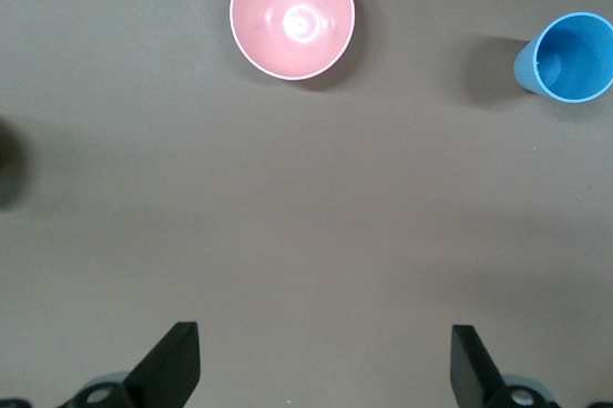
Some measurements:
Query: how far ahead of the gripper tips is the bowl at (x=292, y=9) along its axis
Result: 36.3 cm
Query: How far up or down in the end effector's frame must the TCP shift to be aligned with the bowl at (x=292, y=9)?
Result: Up by 21.6 cm
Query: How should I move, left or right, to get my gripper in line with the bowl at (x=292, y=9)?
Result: Left
